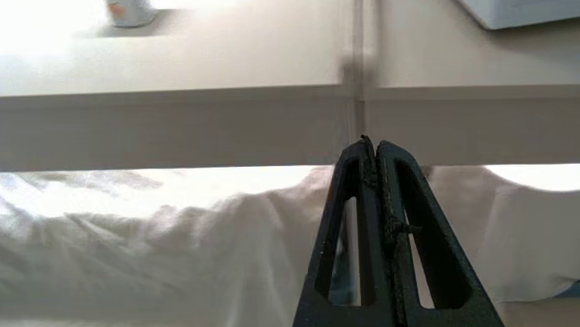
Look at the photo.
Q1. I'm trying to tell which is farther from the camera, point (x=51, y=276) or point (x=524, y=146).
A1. Point (x=51, y=276)

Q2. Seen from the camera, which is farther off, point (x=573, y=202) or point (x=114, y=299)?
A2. Point (x=114, y=299)

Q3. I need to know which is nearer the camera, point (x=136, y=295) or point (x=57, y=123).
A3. Point (x=57, y=123)

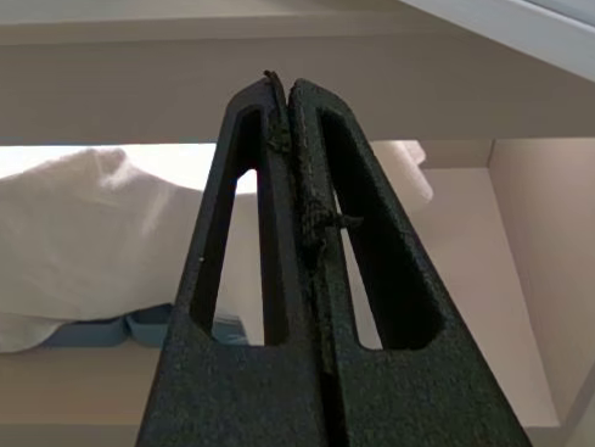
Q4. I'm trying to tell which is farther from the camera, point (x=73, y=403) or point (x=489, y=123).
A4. Point (x=73, y=403)

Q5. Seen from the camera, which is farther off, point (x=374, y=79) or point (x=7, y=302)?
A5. Point (x=7, y=302)

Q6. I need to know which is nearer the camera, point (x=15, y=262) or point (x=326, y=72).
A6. Point (x=326, y=72)

